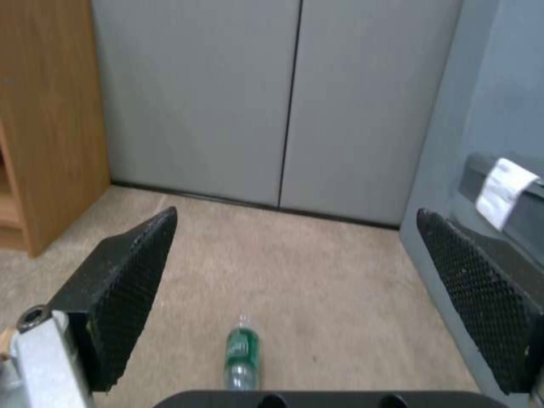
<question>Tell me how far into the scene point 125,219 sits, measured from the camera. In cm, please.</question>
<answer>approximately 61.6cm</answer>
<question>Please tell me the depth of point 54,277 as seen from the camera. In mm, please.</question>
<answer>approximately 467mm</answer>
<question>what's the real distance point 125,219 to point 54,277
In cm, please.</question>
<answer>approximately 17.0cm</answer>
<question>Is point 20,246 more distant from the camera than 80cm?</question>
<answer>no</answer>
